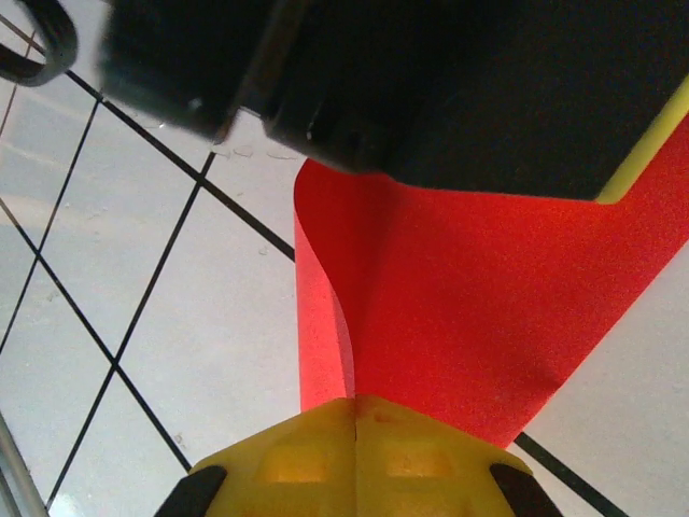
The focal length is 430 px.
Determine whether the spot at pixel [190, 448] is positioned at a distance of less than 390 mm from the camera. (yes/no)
Yes.

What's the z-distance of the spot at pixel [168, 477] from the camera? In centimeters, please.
It's about 17.8 cm away.

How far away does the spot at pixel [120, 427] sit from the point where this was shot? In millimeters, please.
It's 197 mm away.

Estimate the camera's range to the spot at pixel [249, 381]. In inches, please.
About 6.3 in from the camera.

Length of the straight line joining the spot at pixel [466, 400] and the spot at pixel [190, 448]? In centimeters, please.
I'd say 11.7 cm.

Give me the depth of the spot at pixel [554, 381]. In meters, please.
Its depth is about 0.108 m.

